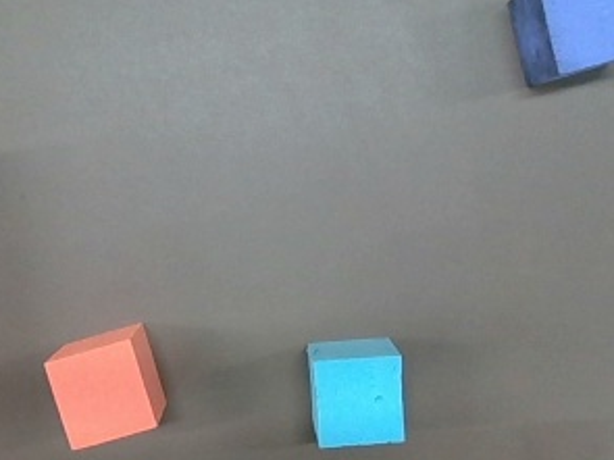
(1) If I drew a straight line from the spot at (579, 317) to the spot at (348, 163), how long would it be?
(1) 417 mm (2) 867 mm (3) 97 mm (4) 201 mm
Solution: 4
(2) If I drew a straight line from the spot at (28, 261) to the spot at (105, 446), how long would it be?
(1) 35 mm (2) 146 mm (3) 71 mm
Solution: 2
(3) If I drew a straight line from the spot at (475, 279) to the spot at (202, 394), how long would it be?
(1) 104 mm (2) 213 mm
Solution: 2
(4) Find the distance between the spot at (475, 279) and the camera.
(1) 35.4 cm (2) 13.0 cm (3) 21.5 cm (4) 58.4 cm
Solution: 4
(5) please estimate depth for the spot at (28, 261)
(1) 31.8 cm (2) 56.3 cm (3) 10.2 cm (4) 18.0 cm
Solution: 2
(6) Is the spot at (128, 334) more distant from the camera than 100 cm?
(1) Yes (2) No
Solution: 2
